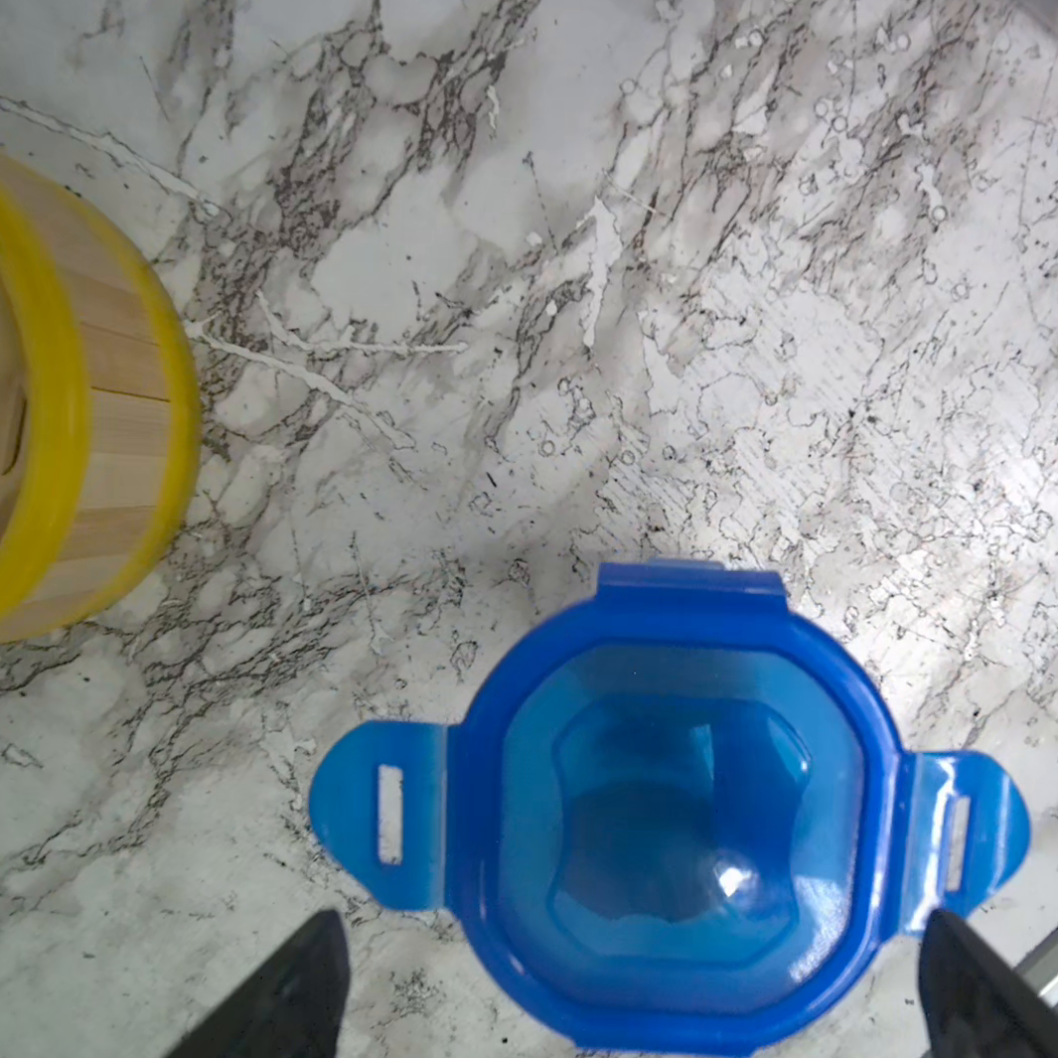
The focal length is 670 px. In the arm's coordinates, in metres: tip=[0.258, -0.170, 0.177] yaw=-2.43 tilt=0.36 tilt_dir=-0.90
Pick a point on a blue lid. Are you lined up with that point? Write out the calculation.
Blue lid: at (679, 830)
Going straight down, the gripper lands at: (616, 865)
Error right in the image ≈ 0.010 m
Error up in the image ≈ 0.006 m
Image right, in the arm's axes = (cos(yaw), sin(yaw)) = (cos(-2.43), sin(-2.43)) = (-0.757, -0.653)
Image up, in the arm's axes = (-sin(yaw), cos(yaw)) = (0.653, -0.757)
Move = error right × image right + error up × image up = 0.010 × (-0.757, -0.653) + 0.006 × (0.653, -0.757) = (-0.004, -0.011) m
Goal = tip + move = (0.258, -0.170) + (-0.004, -0.011) = (0.254, -0.181) m
Length of the move = √((-0.004)² + (-0.011)²) = 0.012 m
Lined up (within 0.02 m)? 0.012 < 0.02, so yes
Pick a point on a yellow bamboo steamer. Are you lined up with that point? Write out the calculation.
Yellow bamboo steamer: at (70, 448)
Going straight down, the gripper lands at: (616, 865)
Error right in the image ≈ -0.157 m
Error up in the image ≈ 0.072 m
Image right, in the arm's axes = (cos(yaw), sin(yaw)) = (cos(-2.43), sin(-2.43)) = (-0.757, -0.653)
Image up, in the arm's axes = (-sin(yaw), cos(yaw)) = (0.653, -0.757)
Move = error right × image right + error up × image up = -0.157 × (-0.757, -0.653) + 0.072 × (0.653, -0.757) = (0.166, 0.048) m
Goal = tip + move = (0.258, -0.170) + (0.166, 0.048) = (0.424, -0.122) m
Length of the move = √(0.166² + 0.048²) = 0.173 m
Lined up (within 0.02 m)? 0.173 ≥ 0.02, so no
